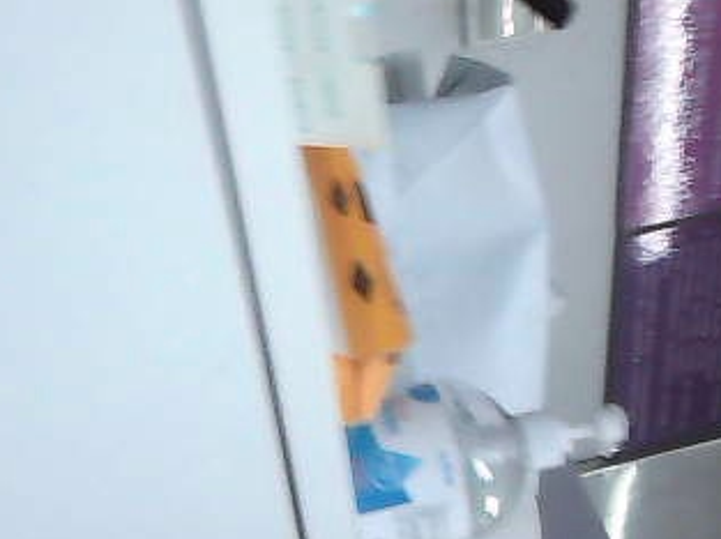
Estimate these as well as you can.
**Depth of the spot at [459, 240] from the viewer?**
68.6 centimetres

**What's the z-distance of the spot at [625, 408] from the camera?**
140.9 centimetres

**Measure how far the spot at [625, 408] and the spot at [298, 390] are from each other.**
115.5 centimetres

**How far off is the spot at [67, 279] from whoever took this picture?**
28.3 centimetres

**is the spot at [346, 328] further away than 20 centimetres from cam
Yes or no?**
Yes

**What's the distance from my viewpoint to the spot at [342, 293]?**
43.8 centimetres

